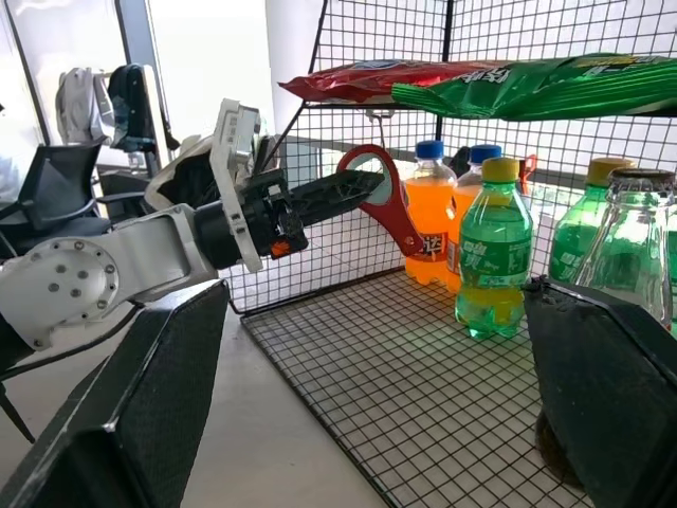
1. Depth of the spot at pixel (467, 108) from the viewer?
216 millimetres.
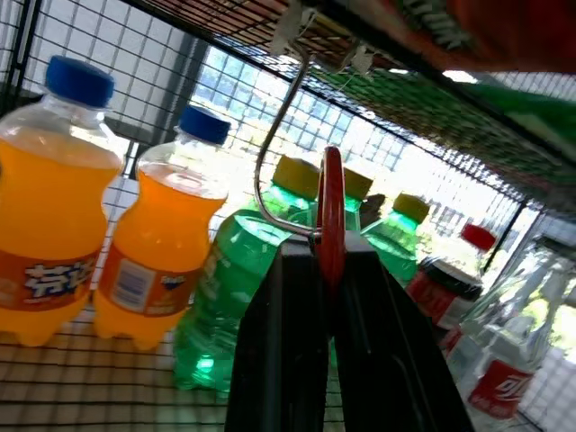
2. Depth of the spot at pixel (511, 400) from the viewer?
223 millimetres.
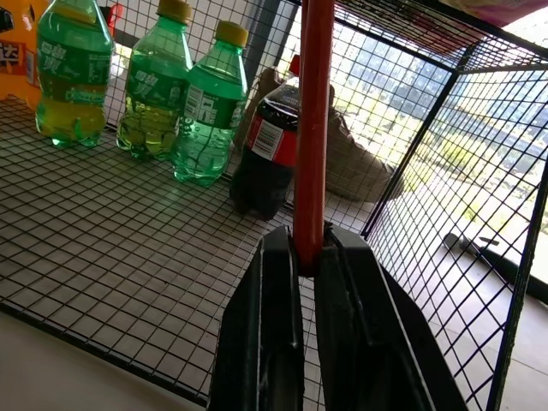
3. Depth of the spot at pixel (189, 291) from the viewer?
230 millimetres.
